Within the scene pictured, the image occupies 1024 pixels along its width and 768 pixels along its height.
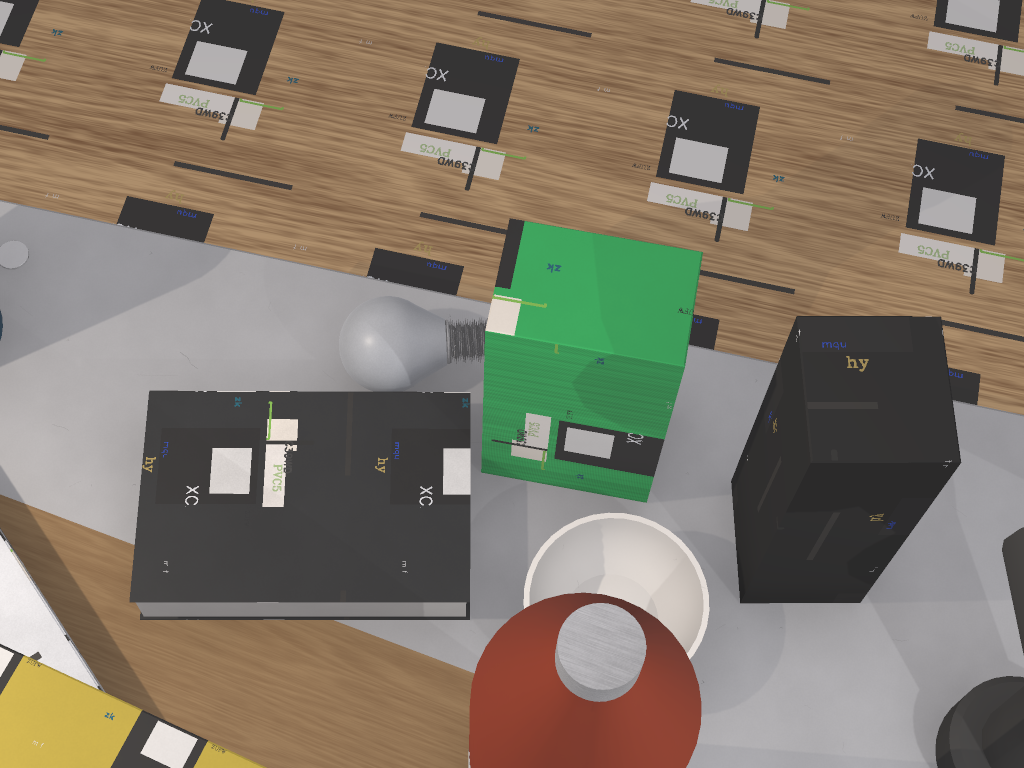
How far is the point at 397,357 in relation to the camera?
891 millimetres

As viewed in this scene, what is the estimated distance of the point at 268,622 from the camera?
0.875 meters

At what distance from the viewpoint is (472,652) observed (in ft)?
2.858

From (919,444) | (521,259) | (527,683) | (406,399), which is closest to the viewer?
(527,683)

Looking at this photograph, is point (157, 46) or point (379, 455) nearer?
point (379, 455)

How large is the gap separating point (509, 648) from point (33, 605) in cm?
33.1

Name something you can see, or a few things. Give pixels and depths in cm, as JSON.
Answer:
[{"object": "box", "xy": [842, 457], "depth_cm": 70.7}, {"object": "bottle", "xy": [583, 690], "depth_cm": 55.4}]

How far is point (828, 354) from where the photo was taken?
72.8cm

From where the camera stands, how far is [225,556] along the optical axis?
857mm

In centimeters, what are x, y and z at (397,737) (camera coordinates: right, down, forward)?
(-5.9, 18.2, 85.1)

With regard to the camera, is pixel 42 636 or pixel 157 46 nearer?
pixel 42 636

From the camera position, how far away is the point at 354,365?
0.899m

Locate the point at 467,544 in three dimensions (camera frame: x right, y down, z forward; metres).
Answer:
(-0.023, 0.084, 0.863)

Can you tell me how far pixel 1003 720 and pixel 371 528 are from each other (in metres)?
0.329

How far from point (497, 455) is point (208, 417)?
0.157m

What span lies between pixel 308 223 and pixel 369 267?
8.4 cm

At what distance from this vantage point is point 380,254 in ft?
5.671

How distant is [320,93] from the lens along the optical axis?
71.35 inches
